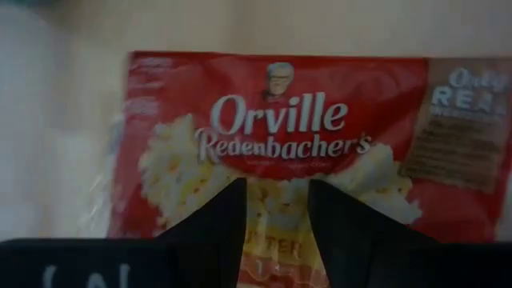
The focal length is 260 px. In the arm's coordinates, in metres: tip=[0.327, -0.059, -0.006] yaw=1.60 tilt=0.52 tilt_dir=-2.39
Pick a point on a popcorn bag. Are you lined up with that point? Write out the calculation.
Popcorn bag: pixel (276, 144)
Where the gripper would land: (281, 191)
Error right in the picture ≈ 0.000 m
Error up in the picture ≈ 0.020 m
Picture right, in the arm's axes = (cos(yaw), sin(yaw)) = (cos(1.60), sin(1.60)) = (-0.029, 1.000)
Picture up, in the arm's axes = (-sin(yaw), cos(yaw)) = (-1.000, -0.029)
Move = error right · picture right + error up · picture up = 0.000 · (-0.029, 1.000) + 0.020 · (-1.000, -0.029) = (-0.020, -0.001) m
New position = tip + move = (0.327, -0.059) + (-0.020, -0.001) = (0.307, -0.060) m
Length of the move = √((-0.020)² + (-0.001)²) = 0.02002 m
Lined up (within 0.02 m)? 0.02002 ≥ 0.02, so no
